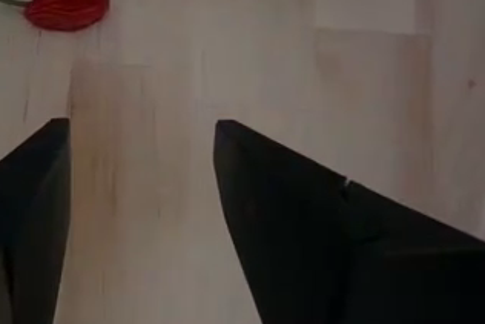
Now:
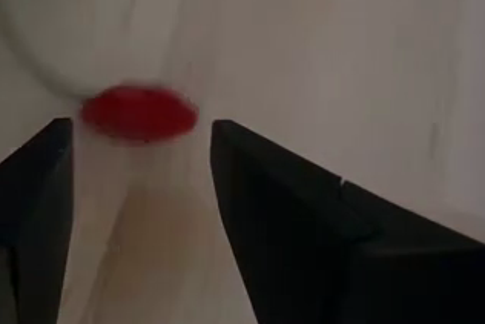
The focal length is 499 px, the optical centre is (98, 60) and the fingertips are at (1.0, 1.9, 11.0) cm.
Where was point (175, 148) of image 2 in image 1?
[101, 29]
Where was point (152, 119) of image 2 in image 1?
[79, 11]
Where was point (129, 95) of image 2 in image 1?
out of view
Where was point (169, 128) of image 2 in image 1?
[93, 15]
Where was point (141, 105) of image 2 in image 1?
[69, 1]
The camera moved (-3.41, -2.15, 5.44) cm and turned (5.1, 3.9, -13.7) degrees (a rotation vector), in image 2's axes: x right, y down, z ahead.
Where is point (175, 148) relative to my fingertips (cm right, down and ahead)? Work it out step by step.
Same point in image 1: (101, 29)
Lens distortion: small
Without the rotation = (101, 29) rotated by (-5.1, -3.9, 13.7) degrees = (69, 71)
Disparity in x = 69 - 175 = -106 px
Pixels from centre = 69 - 98 = -29 px
Depth = (focal length × move right - pixels from centre × move ahead) / disparity = (499 × (-3.41) - (-29) × 5.44) / (-106) = (-1701.59 - (-157.76)) / (-106) = -1543.83 / (-106) = 14.6 cm
Right of the camera = (x - centre x) × depth / focal length = (175 - 98) × 14.6 / 499 = 2.3 cm
Down from the camera = (y - centre y) × depth / focal length = (148 - 60) × 14.6 / 499 = 2.6 cm
Offset = (right, down, depth) - fingertips = (2.3, 2.6, 14.6) - (1.0, 1.9, 11.0) = (1.3, 0.7, 3.6) cm
Between the fingers? no
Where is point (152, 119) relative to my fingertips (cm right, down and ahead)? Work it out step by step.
Same point in image 1: (79, 11)
Lens distortion: small
Without the rotation = (79, 11) rotated by (-5.1, -3.9, 13.7) degrees = (52, 48)
Disparity in x = 52 - 152 = -100 px
Pixels from centre = 52 - 98 = -46 px
Depth = (focal length × move right - pixels from centre × move ahead) / disparity = (499 × (-3.41) - (-46) × 5.44) / (-100) = (-1701.59 - (-250.24)) / (-100) = -1451.35 / (-100) = 14.5 cm
Right of the camera = (x - centre x) × depth / focal length = (152 - 98) × 14.5 / 499 = 1.6 cm
Down from the camera = (y - centre y) × depth / focal length = (119 - 60) × 14.5 / 499 = 1.7 cm
Offset = (right, down, depth) - fingertips = (1.6, 1.7, 14.5) - (1.0, 1.9, 11.0) = (0.6, -0.2, 3.5) cm
Between the fingers? no
